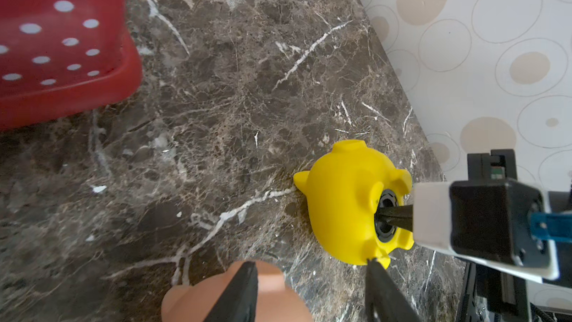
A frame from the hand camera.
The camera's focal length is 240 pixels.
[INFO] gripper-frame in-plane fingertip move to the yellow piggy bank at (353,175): right: 3.9 cm; down: 3.8 cm
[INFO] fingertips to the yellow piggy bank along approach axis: 11.7 cm
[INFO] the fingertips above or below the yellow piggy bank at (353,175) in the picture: below
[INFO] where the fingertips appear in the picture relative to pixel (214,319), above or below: above
